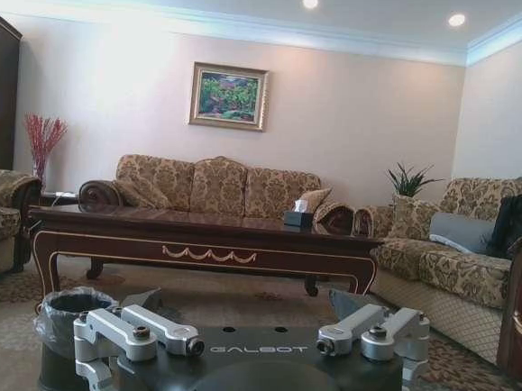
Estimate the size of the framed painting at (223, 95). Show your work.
Actual size ≈ 79.2 cm
Edge pixels: (192, 92), (266, 100)
Size in the image = sqrt((266 - 192)^2 + (100 - 92)^2) = 74 px
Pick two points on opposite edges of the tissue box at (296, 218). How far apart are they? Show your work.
Actual size ≈ 16.5 cm
Edge pixels: (284, 217), (312, 221)
Size in the image = sqrt((312 - 284)^2 + (221 - 217)^2) = 28 px
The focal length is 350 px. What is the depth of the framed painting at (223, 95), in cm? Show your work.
Depth = focal length * actual size / size in the image = 350 * 79.2 / 74 = 374.6 cm
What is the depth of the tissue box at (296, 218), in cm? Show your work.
Depth = focal length * actual size / size in the image = 350 * 16.5 / 28 = 206.2 cm
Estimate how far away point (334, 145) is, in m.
3.843
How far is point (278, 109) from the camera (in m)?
3.789
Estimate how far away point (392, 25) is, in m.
3.605
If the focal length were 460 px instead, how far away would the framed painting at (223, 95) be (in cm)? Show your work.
Depth = focal length * actual size / size in the image = 460 * 79.2 / 74 = 492.3 cm
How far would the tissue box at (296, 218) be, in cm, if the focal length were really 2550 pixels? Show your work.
Depth = focal length * actual size / size in the image = 2550 * 16.5 / 28 = 1502.7 cm
